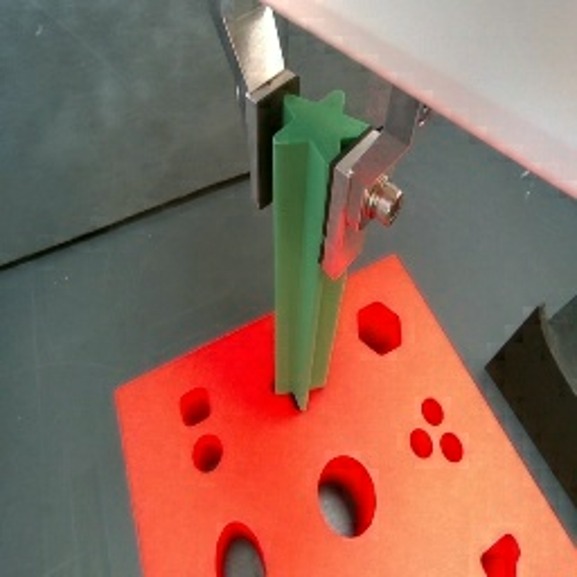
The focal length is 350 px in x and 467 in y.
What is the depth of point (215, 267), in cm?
34.6
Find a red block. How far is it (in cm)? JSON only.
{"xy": [433, 478], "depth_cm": 21.9}
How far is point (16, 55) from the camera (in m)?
0.308
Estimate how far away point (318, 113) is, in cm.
12.8
